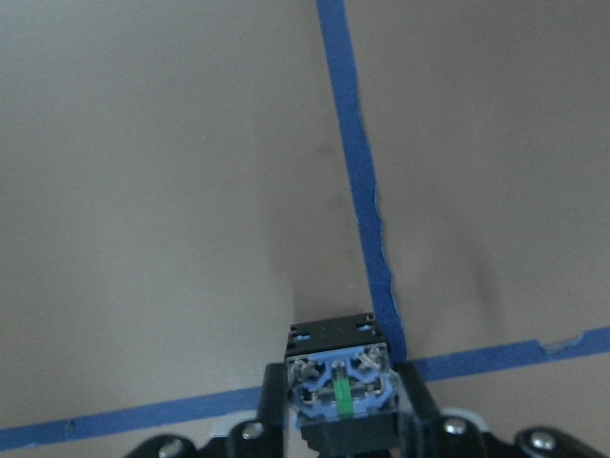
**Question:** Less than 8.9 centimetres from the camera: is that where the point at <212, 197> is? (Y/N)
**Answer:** N

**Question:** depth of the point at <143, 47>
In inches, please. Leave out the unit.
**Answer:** 6.8

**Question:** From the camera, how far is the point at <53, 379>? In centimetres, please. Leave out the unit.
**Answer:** 18.9

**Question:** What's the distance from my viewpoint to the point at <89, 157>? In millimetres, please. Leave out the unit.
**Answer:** 178

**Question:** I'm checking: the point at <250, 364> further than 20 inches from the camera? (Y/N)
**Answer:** N

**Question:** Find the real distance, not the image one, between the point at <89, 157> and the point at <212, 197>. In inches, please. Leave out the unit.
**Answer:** 2.1

